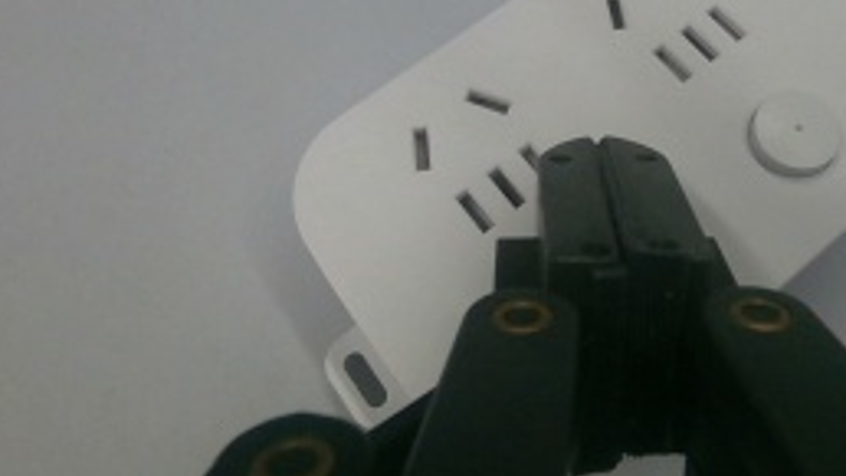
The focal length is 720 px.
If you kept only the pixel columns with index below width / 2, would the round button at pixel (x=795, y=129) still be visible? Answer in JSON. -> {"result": "no"}
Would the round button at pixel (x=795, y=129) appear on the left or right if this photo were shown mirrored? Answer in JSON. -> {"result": "left"}
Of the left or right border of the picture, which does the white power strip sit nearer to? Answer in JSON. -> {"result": "right"}
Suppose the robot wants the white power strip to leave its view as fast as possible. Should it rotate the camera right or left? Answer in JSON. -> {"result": "left"}
